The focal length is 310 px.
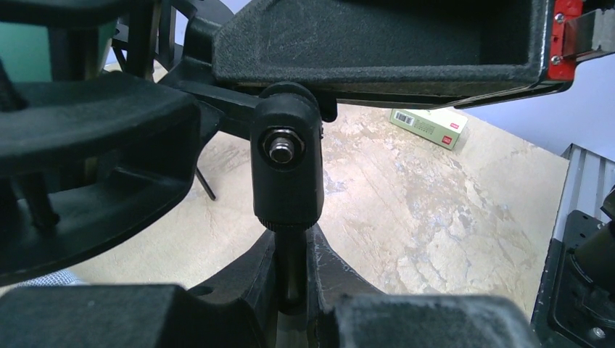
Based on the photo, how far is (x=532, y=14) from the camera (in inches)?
2.80

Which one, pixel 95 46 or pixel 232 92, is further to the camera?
pixel 232 92

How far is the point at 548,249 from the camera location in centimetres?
37.2

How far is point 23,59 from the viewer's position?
56mm

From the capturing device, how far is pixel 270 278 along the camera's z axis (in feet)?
0.293

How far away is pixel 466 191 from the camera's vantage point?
426 millimetres

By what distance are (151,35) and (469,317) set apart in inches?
3.37

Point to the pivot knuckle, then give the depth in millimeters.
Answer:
(286, 167), 84 millimeters

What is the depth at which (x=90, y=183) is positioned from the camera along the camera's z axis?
0.228 feet

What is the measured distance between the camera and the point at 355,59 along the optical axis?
0.263ft

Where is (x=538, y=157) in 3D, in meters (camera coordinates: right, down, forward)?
(0.377, -0.032, 0.514)

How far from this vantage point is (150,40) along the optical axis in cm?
7.5

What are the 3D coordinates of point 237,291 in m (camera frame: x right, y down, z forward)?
(-0.017, 0.027, 0.072)

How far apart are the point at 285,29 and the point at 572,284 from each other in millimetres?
405

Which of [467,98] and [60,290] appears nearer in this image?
[60,290]

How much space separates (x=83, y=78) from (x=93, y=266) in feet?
0.930

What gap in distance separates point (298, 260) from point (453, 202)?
14.04 inches

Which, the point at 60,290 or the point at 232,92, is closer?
the point at 60,290
